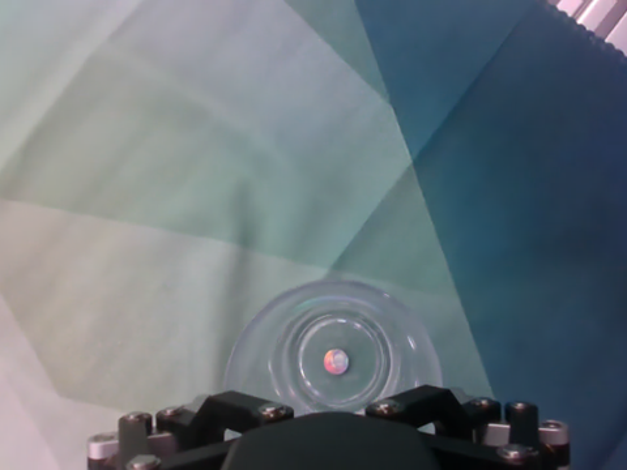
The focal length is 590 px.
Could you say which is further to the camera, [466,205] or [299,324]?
[466,205]

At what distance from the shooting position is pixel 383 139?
38.5 cm

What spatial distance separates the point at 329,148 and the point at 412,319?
12.2cm

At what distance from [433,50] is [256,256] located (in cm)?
18.0

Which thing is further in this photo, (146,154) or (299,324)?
(146,154)

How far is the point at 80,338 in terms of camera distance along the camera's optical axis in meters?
0.380

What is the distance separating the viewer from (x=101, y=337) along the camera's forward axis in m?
0.379

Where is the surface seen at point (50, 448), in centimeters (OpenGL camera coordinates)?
(-16.1, -13.1, -37.3)

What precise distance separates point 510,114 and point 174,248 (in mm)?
235

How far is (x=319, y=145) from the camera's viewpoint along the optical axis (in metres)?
0.387

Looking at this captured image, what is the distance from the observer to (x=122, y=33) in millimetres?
402

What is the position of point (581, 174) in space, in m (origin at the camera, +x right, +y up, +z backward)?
(0.173, 0.039, -0.375)

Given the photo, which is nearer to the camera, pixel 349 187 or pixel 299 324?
pixel 299 324

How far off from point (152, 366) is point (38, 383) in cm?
7.1

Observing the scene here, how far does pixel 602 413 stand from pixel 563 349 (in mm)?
44

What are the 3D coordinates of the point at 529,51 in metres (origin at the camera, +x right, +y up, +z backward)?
(0.144, 0.122, -0.387)

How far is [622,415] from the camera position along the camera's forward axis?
0.356m

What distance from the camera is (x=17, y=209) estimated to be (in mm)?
392

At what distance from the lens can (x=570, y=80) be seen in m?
0.383

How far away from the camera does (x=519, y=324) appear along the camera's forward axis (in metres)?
0.366

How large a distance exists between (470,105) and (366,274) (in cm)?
13.2
